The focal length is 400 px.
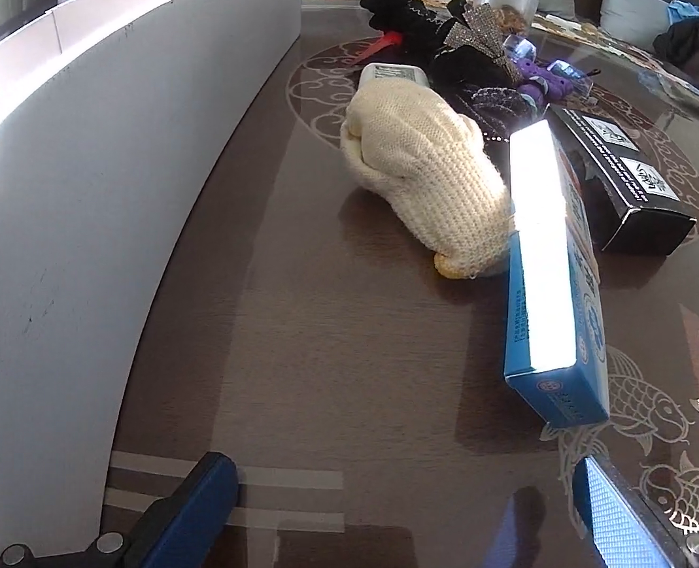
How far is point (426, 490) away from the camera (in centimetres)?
10.8

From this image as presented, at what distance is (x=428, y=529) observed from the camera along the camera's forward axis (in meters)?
0.10

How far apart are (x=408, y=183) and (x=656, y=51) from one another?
4.721ft

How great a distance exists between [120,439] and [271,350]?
0.209 feet

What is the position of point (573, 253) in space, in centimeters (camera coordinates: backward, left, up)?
(-11.3, -6.9, 1.1)

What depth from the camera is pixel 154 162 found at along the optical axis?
140 millimetres

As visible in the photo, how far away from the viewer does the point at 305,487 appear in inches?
4.30

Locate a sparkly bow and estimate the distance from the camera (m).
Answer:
(464, 32), 0.236 m

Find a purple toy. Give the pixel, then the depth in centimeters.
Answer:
(542, 82), 27.3 centimeters

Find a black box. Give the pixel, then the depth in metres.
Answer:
(627,176), 0.165 metres

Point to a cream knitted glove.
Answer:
(425,176)

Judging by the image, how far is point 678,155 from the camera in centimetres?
27.3

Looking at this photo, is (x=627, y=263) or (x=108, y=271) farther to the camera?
(x=627, y=263)

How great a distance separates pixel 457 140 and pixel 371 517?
0.474ft

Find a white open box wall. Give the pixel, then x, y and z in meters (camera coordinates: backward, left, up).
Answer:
(84,182), at (-0.097, 0.078, 0.032)

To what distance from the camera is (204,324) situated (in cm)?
14.5

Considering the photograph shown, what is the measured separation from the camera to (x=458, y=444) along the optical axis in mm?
118

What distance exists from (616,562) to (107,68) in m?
0.19

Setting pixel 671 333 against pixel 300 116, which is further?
pixel 300 116

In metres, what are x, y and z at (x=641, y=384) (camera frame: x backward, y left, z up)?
(-0.130, -0.119, -0.038)

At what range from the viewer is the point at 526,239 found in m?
0.13

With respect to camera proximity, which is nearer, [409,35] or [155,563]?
[155,563]
